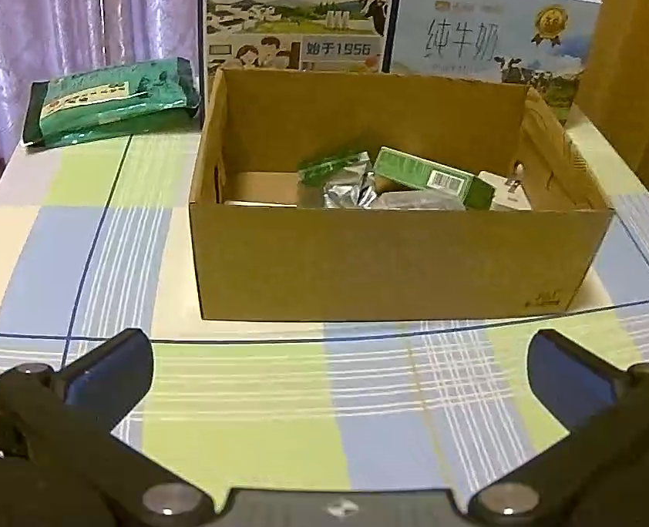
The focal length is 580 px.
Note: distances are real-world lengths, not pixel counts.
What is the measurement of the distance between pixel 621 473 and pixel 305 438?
0.37 meters

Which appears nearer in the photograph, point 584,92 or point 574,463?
point 574,463

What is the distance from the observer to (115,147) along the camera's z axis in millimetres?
646

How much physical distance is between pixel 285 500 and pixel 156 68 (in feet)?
2.33

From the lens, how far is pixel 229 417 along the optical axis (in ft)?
1.38

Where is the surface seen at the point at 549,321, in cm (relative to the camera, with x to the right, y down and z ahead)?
(21.0, 5.8, 50.9)

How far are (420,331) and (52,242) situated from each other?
36.3 cm

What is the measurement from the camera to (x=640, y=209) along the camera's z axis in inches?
25.17

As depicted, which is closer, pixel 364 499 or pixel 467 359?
pixel 364 499

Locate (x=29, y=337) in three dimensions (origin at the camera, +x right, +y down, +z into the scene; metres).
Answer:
(-0.252, 0.070, 0.447)

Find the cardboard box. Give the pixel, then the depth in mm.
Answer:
[401,257], 439 mm

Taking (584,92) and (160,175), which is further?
(584,92)

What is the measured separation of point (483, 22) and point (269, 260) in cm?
41.0

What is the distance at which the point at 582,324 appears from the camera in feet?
1.66

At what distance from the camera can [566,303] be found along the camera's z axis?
0.50m

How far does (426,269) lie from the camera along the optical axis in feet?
1.48

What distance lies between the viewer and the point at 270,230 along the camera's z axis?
16.17 inches

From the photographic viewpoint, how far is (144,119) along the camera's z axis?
65.8 cm
